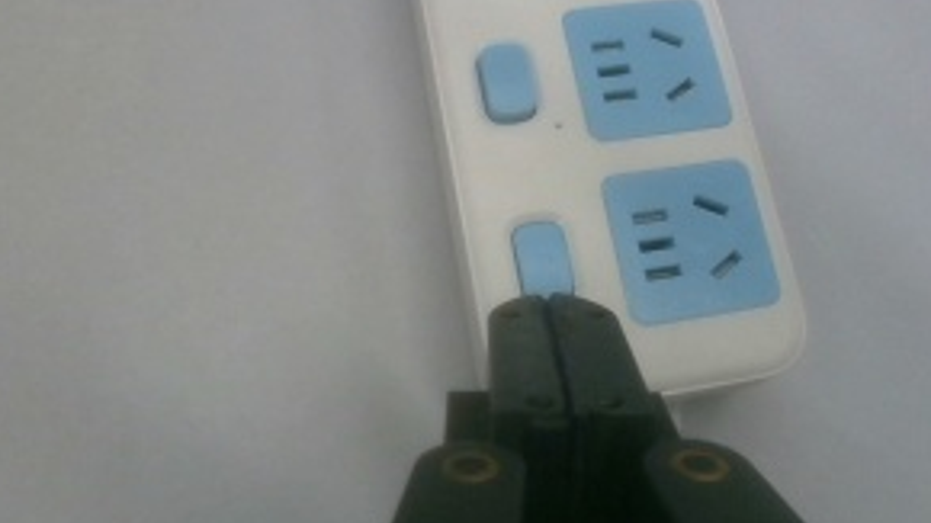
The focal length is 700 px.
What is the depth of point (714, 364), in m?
0.14
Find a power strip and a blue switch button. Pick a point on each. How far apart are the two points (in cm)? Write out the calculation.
Power strip: pixel (614, 213), depth: about 15.0 cm
Blue switch button: pixel (505, 72), depth: about 15.4 cm
Difference across the image: about 3.9 cm
Depth difference = 15.4 - 15.0 = 0.4 cm
Total distance = sqrt(difference across the image^2 + depth difference^2) = sqrt(3.9^2 + 0.4^2) = 3.9 cm
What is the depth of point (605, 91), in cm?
15.6
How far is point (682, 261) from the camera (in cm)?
14.9
